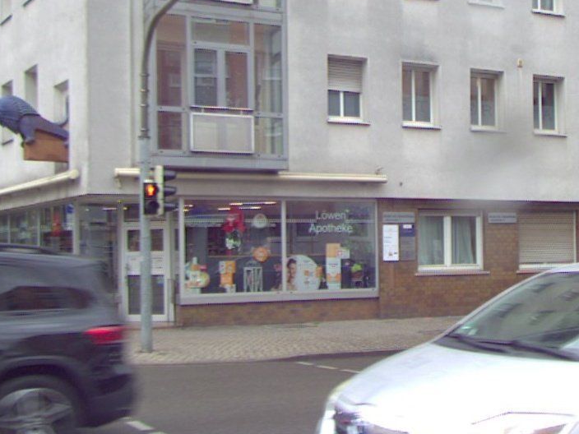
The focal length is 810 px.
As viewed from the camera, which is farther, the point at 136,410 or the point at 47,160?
the point at 47,160

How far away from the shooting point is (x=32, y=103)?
61.6 ft

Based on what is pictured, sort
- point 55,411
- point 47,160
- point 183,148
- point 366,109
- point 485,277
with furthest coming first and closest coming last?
point 485,277 → point 366,109 → point 47,160 → point 183,148 → point 55,411

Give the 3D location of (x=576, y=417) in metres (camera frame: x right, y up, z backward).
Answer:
(1.32, -0.88, -3.59)

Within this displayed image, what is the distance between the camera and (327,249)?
19.0 meters

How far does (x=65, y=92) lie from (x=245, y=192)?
162 inches

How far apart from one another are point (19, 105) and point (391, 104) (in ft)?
28.9

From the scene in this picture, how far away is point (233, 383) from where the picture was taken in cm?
1194

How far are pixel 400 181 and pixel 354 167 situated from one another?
3.93ft

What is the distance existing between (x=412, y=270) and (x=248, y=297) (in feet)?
13.6

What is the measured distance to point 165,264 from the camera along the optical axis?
18.1 m

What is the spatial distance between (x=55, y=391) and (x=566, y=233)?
56.8 ft

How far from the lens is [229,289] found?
704 inches

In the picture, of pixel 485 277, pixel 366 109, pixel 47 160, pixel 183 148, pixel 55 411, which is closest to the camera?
pixel 55 411

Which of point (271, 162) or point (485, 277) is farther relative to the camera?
point (485, 277)

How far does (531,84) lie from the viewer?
20.6 m

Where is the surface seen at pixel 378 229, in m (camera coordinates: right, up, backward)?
(2.10, -0.30, -18.76)

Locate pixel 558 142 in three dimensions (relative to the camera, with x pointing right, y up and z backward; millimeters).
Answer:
(6920, 1831, -20449)

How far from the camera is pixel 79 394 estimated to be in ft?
20.3

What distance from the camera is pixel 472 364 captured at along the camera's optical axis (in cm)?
506

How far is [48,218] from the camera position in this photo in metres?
22.5

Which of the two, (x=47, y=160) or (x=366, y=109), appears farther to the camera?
(x=366, y=109)

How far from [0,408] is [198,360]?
1.52 m
